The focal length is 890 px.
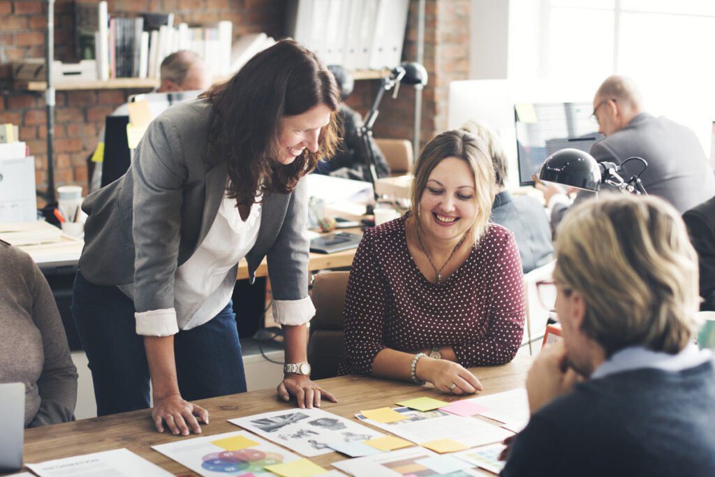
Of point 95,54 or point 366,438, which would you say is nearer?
point 366,438

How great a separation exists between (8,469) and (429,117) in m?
4.43

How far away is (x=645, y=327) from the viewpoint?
1.04 m

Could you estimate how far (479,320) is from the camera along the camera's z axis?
6.60 ft

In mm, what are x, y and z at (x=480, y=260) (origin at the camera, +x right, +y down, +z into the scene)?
(284, 51, 2041)

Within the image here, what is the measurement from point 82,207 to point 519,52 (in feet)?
12.5

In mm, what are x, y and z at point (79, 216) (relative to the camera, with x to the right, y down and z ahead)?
(-1023, -82, 3262)

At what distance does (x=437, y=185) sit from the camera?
6.98 feet

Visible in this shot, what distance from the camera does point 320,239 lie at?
3.21 m

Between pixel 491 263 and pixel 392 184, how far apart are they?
1877mm

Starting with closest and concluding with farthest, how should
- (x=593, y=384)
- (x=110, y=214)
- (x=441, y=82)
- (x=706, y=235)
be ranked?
(x=593, y=384) < (x=110, y=214) < (x=706, y=235) < (x=441, y=82)

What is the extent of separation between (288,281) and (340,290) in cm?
33

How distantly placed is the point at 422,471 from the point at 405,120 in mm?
4406

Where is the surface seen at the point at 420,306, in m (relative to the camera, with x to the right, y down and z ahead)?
(0.14, 0.16, 2.01)

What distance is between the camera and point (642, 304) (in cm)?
104

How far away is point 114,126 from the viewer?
3.30m

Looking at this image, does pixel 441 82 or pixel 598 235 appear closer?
pixel 598 235

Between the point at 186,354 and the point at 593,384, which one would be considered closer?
the point at 593,384

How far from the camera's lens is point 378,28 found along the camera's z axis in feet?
17.9

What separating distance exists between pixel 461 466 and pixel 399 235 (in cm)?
74

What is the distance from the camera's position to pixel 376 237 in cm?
205

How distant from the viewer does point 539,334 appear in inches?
108

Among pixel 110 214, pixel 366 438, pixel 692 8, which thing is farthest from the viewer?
pixel 692 8
